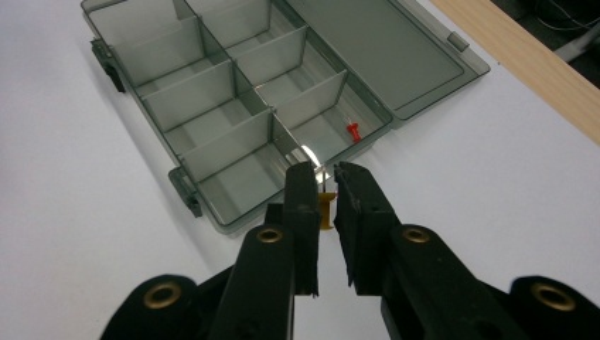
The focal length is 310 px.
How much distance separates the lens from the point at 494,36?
1.094 ft

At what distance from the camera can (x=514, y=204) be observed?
0.231 m

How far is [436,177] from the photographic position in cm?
23.3

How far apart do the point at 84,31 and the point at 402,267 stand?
309 mm

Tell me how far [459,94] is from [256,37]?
0.608 feet

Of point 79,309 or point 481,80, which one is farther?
point 481,80

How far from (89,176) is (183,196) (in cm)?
8.1

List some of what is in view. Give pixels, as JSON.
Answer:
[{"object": "yellow pushpin", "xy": [324, 210]}]

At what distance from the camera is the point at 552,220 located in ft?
0.750

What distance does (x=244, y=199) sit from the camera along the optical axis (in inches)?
8.24

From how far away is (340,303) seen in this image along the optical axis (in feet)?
0.620

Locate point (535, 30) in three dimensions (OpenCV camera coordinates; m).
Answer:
(1.024, -0.603, 1.324)

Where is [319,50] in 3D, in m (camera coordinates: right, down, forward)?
(0.015, -0.091, 0.235)

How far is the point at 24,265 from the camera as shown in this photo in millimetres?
180

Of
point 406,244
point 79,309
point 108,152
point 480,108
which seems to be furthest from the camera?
point 480,108

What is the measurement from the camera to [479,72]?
273mm

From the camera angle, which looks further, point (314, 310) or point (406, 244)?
point (314, 310)

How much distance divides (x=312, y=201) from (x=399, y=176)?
0.165m
